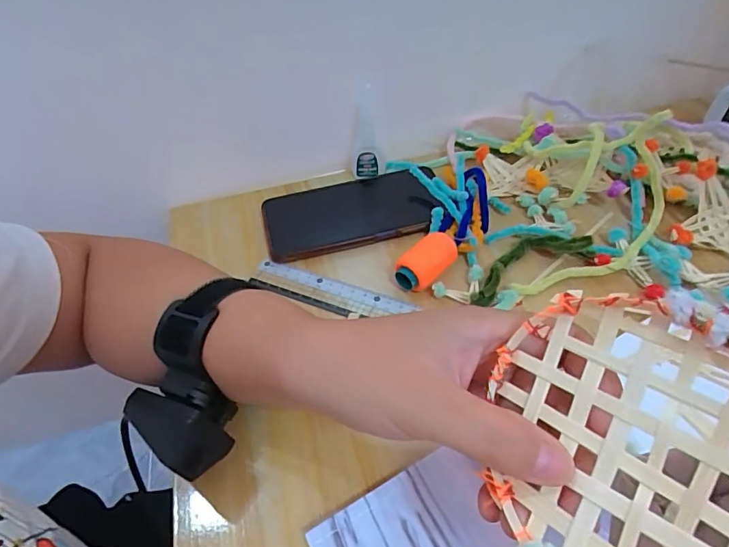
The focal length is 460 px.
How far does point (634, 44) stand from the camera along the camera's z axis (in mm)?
407

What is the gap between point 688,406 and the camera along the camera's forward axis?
15.2 centimetres

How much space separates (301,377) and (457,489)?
12.4cm

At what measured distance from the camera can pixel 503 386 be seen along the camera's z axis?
0.625ft

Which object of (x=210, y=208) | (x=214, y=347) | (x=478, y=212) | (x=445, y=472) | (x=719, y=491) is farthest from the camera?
(x=210, y=208)

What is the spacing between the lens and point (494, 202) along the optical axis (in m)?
0.41

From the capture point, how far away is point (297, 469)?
10.90 inches

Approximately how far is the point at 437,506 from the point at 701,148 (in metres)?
0.40

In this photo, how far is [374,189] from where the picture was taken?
445mm

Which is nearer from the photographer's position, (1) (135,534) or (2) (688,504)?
(2) (688,504)

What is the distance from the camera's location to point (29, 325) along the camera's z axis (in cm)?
25.1

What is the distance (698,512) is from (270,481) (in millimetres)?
212

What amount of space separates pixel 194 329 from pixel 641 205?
380 mm

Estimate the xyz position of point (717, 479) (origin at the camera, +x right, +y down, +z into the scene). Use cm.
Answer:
(10.7, 6.3, 14.3)

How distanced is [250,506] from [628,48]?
1.546 ft

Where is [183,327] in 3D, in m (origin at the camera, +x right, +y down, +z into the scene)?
(-0.100, 0.030, 0.249)

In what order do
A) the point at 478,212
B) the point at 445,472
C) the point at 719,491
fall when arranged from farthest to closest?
the point at 478,212 > the point at 445,472 > the point at 719,491

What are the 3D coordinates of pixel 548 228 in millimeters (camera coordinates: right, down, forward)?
(152, -37, 382)

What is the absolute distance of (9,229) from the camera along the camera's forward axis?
0.876ft

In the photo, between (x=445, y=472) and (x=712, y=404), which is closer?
(x=712, y=404)

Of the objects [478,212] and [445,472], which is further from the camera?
[478,212]

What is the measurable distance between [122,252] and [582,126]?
1.349ft

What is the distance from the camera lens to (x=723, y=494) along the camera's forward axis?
0.14m
